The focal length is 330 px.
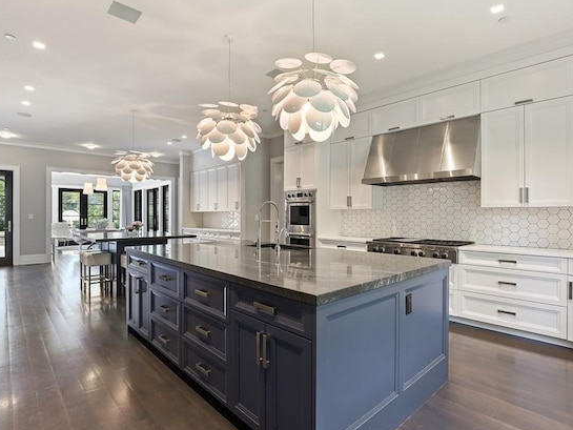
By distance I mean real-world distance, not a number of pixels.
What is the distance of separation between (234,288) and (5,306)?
425 centimetres

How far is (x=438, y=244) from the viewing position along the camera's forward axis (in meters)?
3.72

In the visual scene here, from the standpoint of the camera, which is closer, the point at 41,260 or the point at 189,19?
the point at 189,19

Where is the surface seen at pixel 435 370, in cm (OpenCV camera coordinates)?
(101, 105, 222)

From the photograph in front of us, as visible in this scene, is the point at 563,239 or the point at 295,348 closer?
the point at 295,348

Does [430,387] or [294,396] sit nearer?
[294,396]

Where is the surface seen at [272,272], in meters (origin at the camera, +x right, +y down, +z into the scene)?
(-0.07, 0.33, 1.90)

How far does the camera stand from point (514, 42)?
3.13 metres

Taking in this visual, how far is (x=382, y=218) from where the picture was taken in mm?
4885

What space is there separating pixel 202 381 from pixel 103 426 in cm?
56

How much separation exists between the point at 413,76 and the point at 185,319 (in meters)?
3.67

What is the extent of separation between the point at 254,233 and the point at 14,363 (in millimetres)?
4812

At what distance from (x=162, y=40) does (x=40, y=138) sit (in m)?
6.09

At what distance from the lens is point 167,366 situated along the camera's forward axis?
2708mm

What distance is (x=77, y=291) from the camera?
538 centimetres

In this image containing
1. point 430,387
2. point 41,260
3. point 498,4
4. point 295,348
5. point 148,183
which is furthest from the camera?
point 148,183

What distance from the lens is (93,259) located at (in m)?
5.28

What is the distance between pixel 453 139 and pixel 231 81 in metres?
2.80

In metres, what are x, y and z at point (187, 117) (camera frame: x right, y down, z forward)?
(-1.70, -1.70, 5.87)

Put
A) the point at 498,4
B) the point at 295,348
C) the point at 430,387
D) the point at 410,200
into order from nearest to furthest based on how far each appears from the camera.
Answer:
the point at 295,348 < the point at 430,387 < the point at 498,4 < the point at 410,200

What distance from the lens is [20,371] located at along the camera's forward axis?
2.67m

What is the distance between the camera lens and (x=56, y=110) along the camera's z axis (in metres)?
5.59

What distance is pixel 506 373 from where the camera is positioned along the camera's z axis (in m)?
2.47
